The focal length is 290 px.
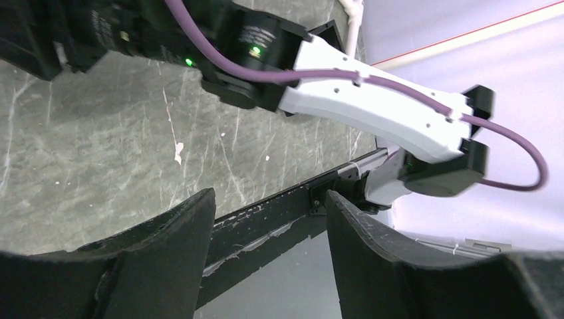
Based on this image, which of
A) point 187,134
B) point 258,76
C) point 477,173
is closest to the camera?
point 258,76

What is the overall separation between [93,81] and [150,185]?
150 millimetres

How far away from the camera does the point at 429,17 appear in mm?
721

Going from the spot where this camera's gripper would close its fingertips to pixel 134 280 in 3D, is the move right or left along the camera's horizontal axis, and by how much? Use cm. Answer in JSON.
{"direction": "left", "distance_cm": 2.9}

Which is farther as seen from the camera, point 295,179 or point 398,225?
point 398,225

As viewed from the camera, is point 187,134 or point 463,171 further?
point 187,134

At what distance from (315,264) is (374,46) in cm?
63.1

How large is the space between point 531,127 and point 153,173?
2.533 ft

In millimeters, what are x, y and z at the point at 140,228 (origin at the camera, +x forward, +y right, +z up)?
(92, -46, -22)

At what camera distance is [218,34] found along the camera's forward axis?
22.7cm

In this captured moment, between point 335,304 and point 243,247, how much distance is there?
1.103 ft

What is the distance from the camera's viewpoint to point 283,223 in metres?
0.582

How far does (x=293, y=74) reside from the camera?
0.242 m

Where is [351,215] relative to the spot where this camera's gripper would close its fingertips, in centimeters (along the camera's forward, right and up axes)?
(-4.4, 3.2, -0.2)

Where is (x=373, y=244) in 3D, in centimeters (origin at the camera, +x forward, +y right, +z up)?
(8.0, 2.6, -2.3)

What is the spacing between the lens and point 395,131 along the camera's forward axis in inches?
10.99

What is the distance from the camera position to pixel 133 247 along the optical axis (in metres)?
0.075

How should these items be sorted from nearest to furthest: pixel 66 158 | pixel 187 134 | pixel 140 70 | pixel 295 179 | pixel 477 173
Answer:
pixel 477 173 → pixel 66 158 → pixel 140 70 → pixel 187 134 → pixel 295 179

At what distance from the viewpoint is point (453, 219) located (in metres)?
0.787

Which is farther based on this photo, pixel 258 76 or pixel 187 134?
pixel 187 134

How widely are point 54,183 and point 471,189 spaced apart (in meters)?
0.865

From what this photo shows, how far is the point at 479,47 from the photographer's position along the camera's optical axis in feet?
2.170

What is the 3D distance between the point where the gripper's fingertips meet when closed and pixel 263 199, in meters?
0.403

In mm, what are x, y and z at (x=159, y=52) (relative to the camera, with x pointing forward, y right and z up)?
(251, -107, 96)

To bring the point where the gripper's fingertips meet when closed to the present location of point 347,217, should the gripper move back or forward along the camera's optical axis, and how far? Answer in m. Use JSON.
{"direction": "back", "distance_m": 0.046}

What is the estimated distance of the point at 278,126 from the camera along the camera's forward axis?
57.3 centimetres

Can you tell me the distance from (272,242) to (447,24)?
0.666 metres
